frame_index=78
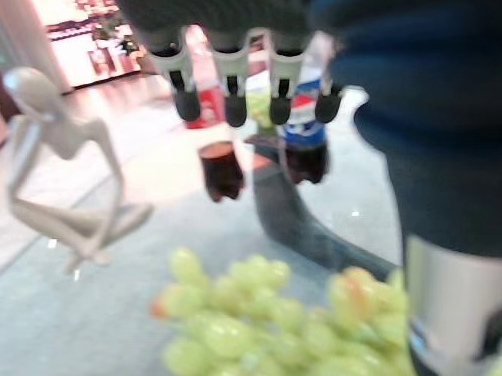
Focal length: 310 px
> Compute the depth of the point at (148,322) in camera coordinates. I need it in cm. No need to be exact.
Roughly 26 centimetres.
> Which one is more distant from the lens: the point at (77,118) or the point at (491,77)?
The point at (77,118) is more distant.
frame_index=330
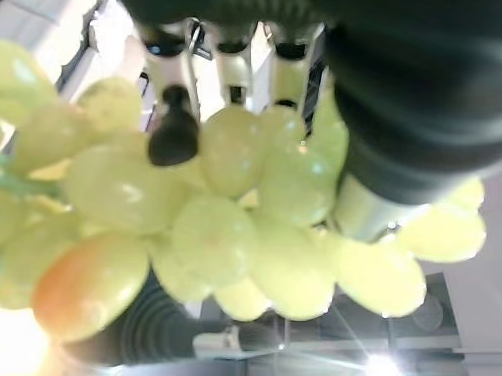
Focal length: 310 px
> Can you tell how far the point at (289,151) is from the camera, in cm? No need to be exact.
Close to 10 centimetres.
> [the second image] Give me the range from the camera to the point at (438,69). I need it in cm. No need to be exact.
I'd estimate 4 centimetres.
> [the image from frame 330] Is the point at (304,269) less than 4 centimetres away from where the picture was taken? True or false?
False
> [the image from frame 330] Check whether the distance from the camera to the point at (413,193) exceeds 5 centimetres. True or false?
True
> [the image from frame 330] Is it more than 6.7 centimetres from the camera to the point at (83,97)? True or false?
True
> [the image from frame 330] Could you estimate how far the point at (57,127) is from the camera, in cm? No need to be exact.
It's 12 centimetres away.
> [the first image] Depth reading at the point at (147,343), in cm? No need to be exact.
Estimated at 25 centimetres.
